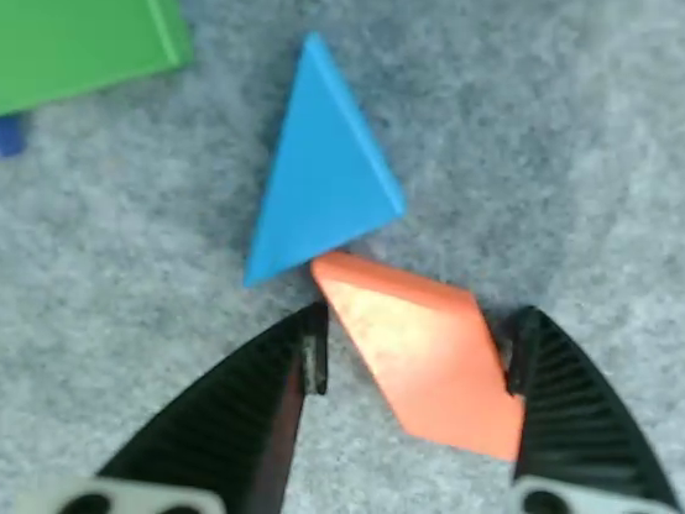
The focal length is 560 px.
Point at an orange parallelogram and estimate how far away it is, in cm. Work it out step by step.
Location: (419, 331)
Edge pixels: (377, 381), (483, 319)
Span in pixels = sqrt((483 - 377)**2 + (381 - 319)**2) = 123 px
Actual span ~ 2.6 cm
Distance from the camera = focal length * actual span / span in pixels = 560 * 2.6 / 123 = 11.8 cm
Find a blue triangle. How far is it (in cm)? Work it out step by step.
Location: (331, 192)
Edge pixels: (275, 158), (400, 190)
Span in pixels = sqrt((400 - 275)**2 + (190 - 158)**2) = 129 px
Actual span ~ 2.3 cm
Distance from the camera = focal length * actual span / span in pixels = 560 * 2.3 / 129 = 10.0 cm
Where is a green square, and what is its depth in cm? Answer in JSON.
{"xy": [68, 10], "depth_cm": 8.4}
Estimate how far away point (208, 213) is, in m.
0.109
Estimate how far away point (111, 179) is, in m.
0.106
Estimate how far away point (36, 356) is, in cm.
12.2
